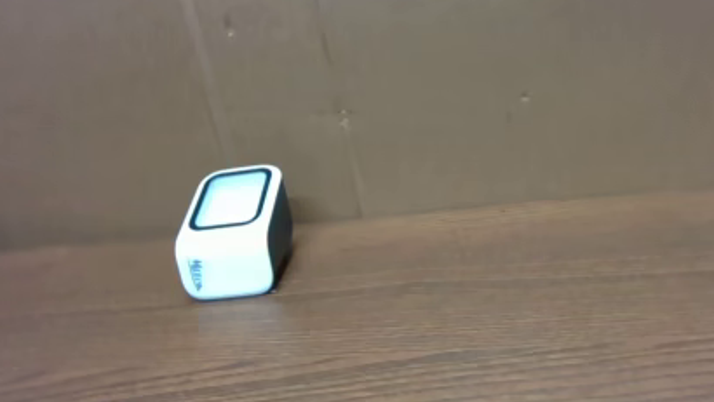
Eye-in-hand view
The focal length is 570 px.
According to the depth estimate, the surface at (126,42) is 64.6 centimetres from the camera.
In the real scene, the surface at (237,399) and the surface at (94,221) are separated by 44.3 centimetres, point to point.
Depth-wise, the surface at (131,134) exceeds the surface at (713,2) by 19.6 centimetres.
